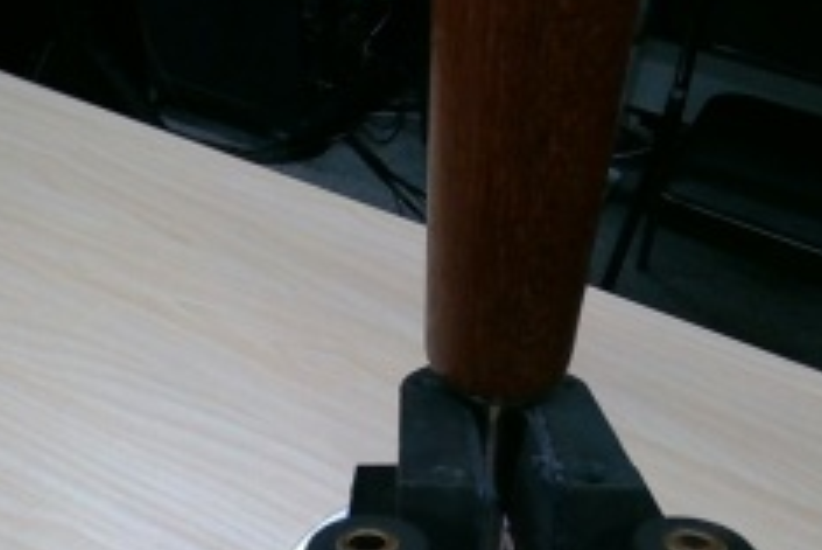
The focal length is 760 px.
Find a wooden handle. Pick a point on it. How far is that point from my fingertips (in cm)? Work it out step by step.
Where the fingertips would meet: at (482, 422), depth ≈ 11.2 cm
Wooden handle: at (533, 15), depth ≈ 6.6 cm
Forward = object depth − fingertip depth = 6.6 − 11.2 = -4.6 cm
Right of the fingertips ≈ 0.1 cm
Down from the fingertips ≈ -3.8 cm
Total distance = √(forward² + right² + down²) = √((-4.6)² + 0.1² + (-3.8)²) = 6.0 cm
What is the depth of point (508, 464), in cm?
9.5
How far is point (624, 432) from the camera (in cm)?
44.3
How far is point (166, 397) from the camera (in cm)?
43.2
